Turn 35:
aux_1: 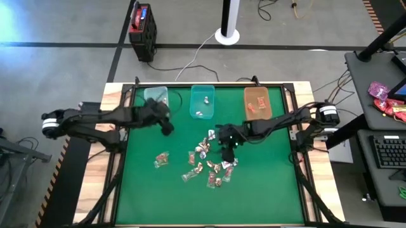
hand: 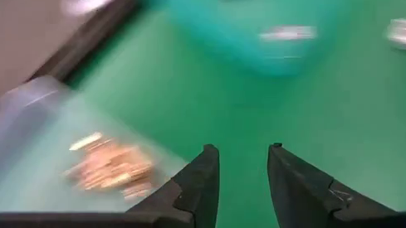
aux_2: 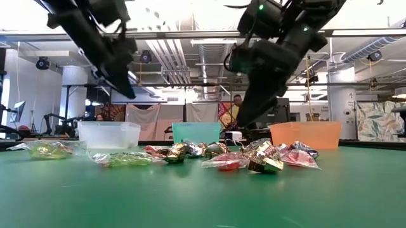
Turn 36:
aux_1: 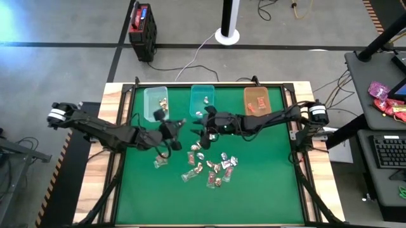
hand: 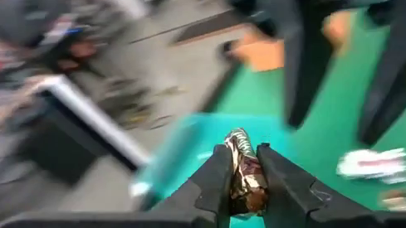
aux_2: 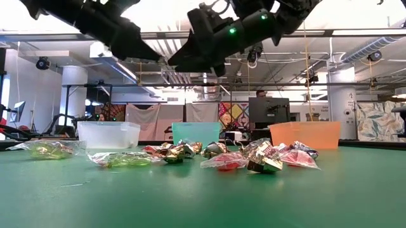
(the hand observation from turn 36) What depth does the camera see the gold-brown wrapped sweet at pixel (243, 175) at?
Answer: About 9.0 cm.
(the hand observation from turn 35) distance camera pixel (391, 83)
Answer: About 22.8 cm.
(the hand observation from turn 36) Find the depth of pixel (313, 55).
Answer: About 15.3 cm.
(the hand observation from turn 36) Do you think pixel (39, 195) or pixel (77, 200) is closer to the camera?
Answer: Pixel (77, 200).
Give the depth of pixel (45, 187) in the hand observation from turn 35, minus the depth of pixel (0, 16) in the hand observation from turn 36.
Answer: -276.3 cm.
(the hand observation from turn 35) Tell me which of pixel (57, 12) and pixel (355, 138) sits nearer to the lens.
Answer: Pixel (355, 138).
